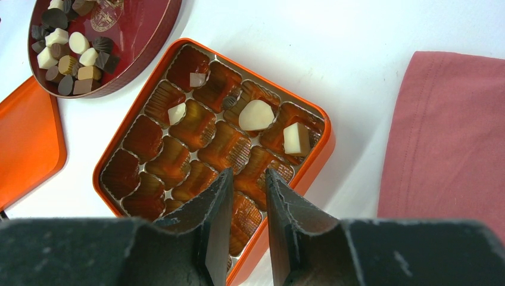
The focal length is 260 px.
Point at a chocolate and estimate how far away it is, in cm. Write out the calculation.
Position in the image: (108, 61)
Opposite edges: (98, 57), (116, 66)
Size in the image = √((116 − 98)² + (66 − 57)²) = 20 px
Real size ≈ 2.6 cm
Depth = focal length × real size ÷ size in the image = 260 × 2.6 ÷ 20 = 33.8 cm
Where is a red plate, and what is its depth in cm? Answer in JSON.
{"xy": [136, 22], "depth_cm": 36.7}
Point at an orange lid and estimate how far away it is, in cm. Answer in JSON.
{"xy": [32, 140], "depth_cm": 40.3}
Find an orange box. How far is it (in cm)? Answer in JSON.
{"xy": [146, 175], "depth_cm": 26.1}
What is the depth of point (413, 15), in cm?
23.4
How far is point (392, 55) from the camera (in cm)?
23.4
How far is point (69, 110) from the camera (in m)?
0.391
